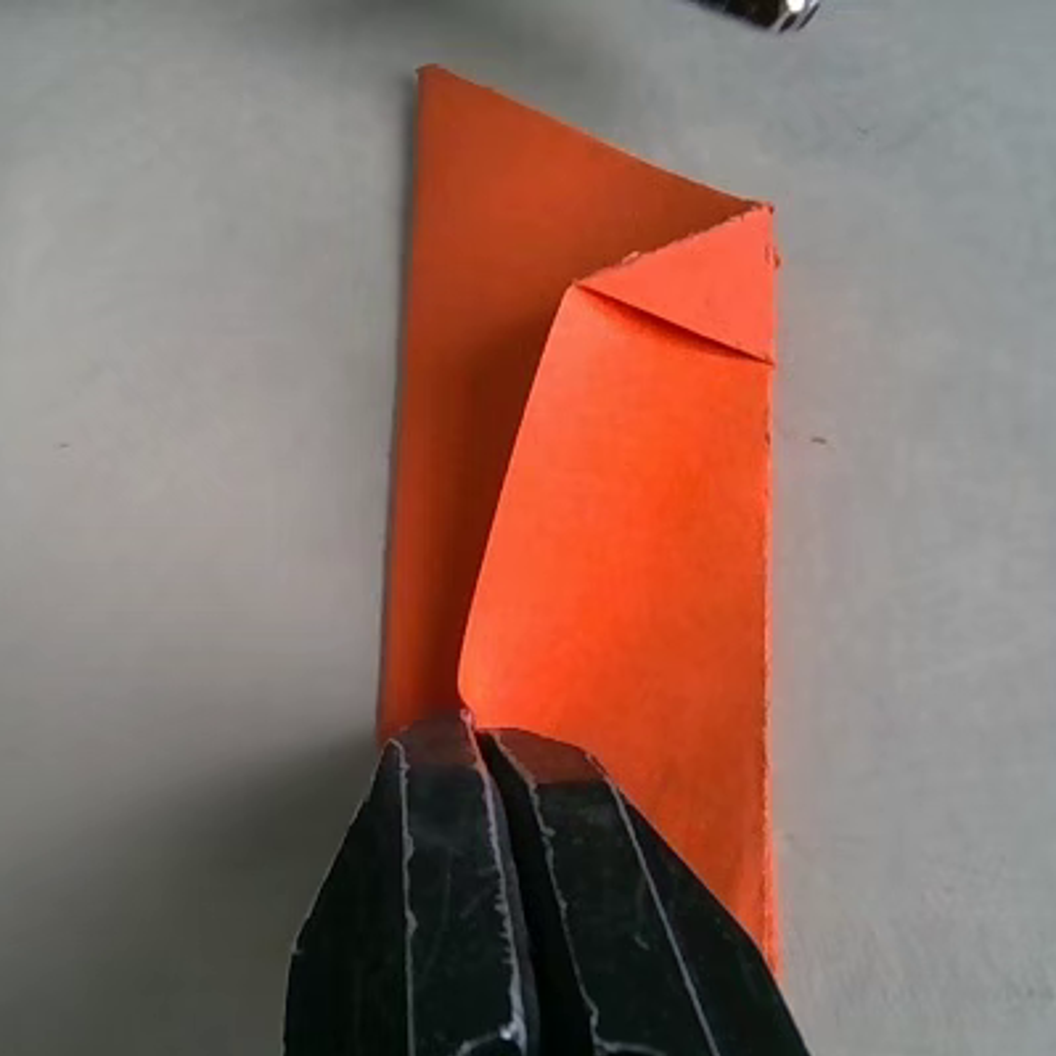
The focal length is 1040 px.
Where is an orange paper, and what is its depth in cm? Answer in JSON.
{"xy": [586, 337], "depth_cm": 12.0}
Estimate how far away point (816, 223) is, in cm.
14.1
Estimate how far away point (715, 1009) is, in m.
0.06
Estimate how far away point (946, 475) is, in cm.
12.4
